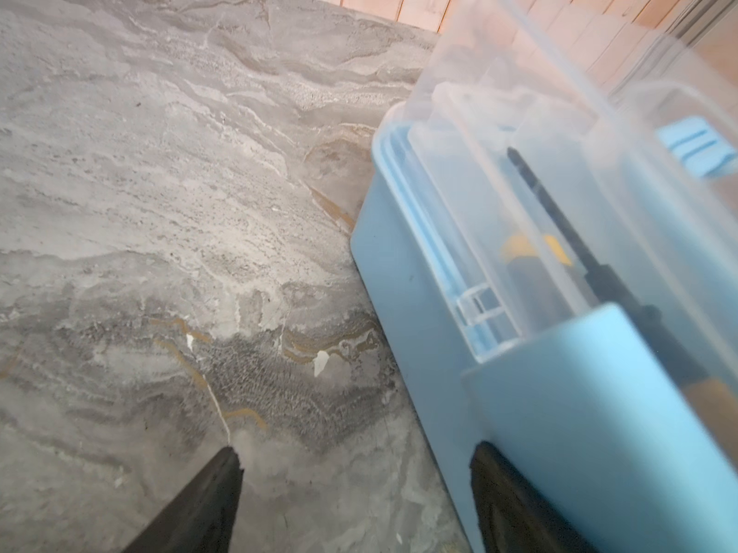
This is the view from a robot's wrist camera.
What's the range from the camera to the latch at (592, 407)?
6.0 centimetres.

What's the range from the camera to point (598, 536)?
6.2 centimetres.

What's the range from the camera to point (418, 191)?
12.8 centimetres.

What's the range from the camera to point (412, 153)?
13.2 centimetres.

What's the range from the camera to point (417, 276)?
13.2 centimetres.

